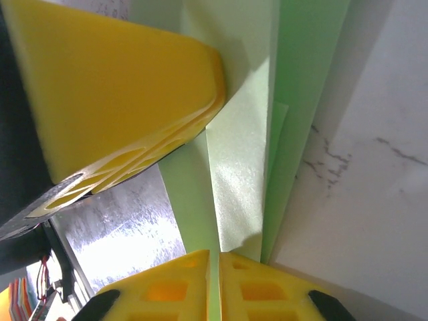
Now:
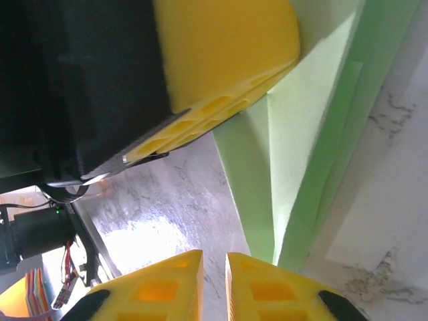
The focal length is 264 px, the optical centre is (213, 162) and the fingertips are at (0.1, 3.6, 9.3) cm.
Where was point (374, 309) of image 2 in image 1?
out of view
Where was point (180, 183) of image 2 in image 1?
[138, 209]
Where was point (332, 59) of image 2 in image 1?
[258, 100]
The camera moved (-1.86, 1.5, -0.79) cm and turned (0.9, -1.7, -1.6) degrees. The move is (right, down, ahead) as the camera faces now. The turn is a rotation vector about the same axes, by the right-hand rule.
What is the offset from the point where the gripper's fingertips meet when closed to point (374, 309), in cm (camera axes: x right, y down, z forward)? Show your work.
In image 1: out of view, so can't triangulate
Estimated depth ≈ 8.1 cm
Right of the camera = (x - centre x) * depth / focal length = (374 - 213) * 8.1 / 264 = 4.9 cm
Down from the camera = (y - centre y) * depth / focal length = (309 - 162) * 8.1 / 264 = 4.5 cm
Offset = (right, down, depth) - fingertips = (4.9, 4.5, 8.1) - (0.1, 3.6, 9.3) = (4.8, 0.9, -1.2) cm
Between the fingers? maybe
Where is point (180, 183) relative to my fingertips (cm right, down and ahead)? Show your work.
In image 1: (138, 209)
Lens distortion: small
Corrected for the turn = (138, 209) rotated by (-0.9, 1.7, 1.6) degrees = (145, 211)
Disparity in x = 145 - 180 = -35 px
Pixels from centre = 145 - 213 = -68 px
Depth = (focal length * move right - pixels from centre * move ahead) / disparity = (264 * (-1.86) - (-68) * (-0.79)) / (-35) = (-491.04 - 53.72) / (-35) = -544.76 / (-35) = 15.6 cm
Right of the camera = (x - centre x) * depth / focal length = (180 - 213) * 15.6 / 264 = -1.9 cm
Down from the camera = (y - centre y) * depth / focal length = (183 - 162) * 15.6 / 264 = 1.2 cm
Offset = (right, down, depth) - fingertips = (-1.9, 1.2, 15.6) - (0.1, 3.6, 9.3) = (-2.0, -2.4, 6.3) cm
Between the fingers? no
